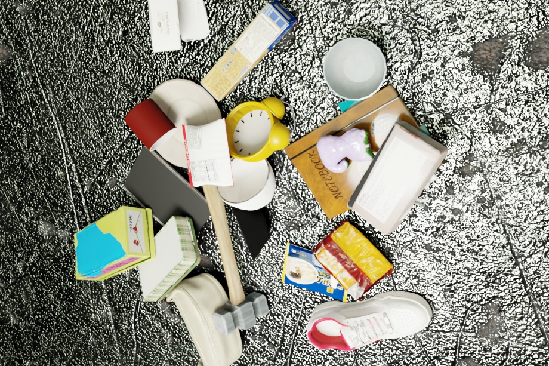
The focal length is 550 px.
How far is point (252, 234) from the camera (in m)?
1.079
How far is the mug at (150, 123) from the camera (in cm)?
113.5
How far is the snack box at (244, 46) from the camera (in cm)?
101.5
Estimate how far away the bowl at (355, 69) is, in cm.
93.6
